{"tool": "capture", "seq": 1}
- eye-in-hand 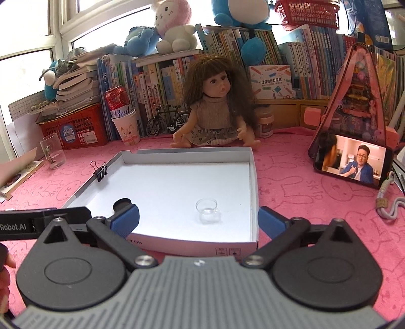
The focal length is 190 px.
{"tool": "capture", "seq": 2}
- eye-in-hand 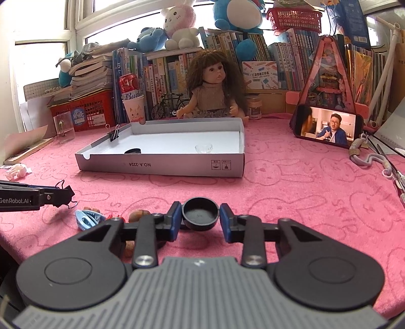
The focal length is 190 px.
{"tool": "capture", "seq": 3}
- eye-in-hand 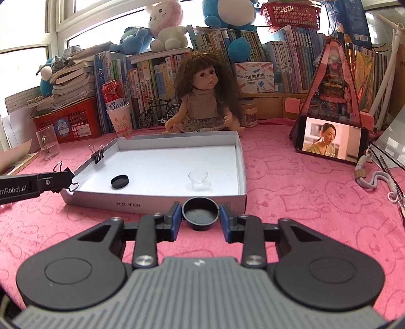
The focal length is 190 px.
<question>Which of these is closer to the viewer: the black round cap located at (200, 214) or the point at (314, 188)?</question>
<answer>black round cap located at (200, 214)</answer>
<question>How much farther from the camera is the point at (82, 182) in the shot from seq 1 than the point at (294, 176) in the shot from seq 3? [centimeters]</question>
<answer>10.1</answer>
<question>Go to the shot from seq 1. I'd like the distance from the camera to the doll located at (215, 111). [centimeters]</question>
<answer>45.5</answer>
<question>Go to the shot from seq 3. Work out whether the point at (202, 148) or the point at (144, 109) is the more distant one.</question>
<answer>point at (144, 109)</answer>
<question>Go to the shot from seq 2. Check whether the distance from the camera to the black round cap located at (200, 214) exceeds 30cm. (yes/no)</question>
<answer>No</answer>
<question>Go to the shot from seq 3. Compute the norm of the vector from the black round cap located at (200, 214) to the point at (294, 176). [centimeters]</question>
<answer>21.8</answer>
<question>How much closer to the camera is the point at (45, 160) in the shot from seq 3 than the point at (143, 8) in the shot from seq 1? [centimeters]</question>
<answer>8.1</answer>
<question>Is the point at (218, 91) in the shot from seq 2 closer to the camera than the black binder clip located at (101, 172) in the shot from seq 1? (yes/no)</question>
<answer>No</answer>
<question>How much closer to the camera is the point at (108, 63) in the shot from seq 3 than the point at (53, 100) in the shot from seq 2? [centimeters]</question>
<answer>15.5</answer>
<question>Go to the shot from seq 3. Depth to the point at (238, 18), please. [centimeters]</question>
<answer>49.9</answer>
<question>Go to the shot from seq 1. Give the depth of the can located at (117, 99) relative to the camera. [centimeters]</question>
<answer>48.6</answer>
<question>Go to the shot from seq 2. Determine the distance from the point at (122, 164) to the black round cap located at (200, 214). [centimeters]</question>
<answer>18.7</answer>
